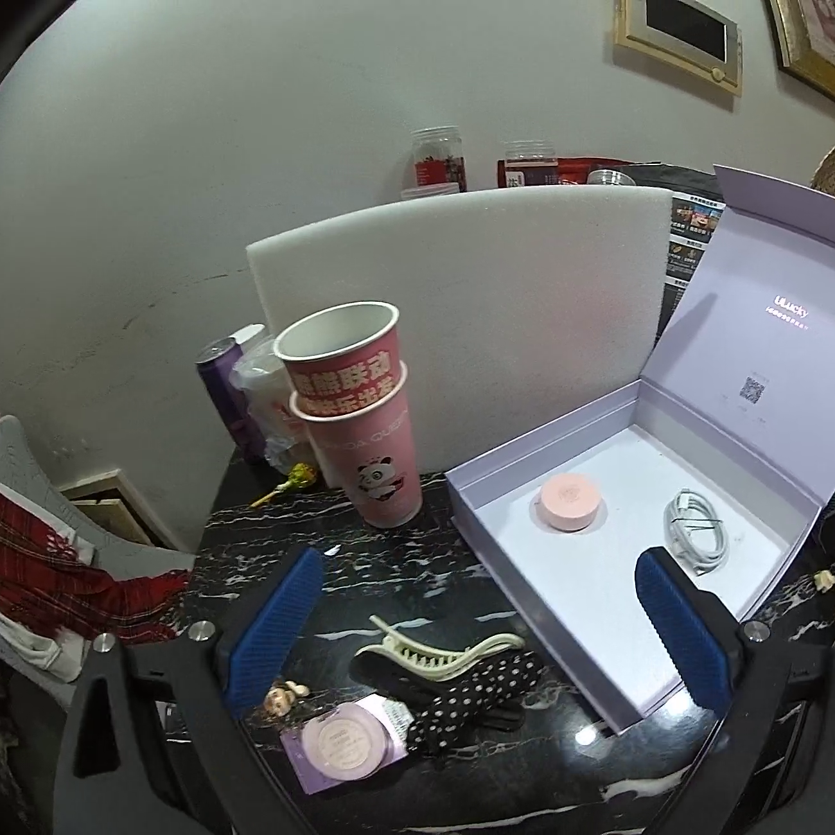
(1) Is the pixel column number of the pink round puck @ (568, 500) higher than that of the image's centre column?
Solution: yes
(2) To set a sponge in the same half of the image as the pink round puck, should the robot put it in the left or right half?
Solution: right
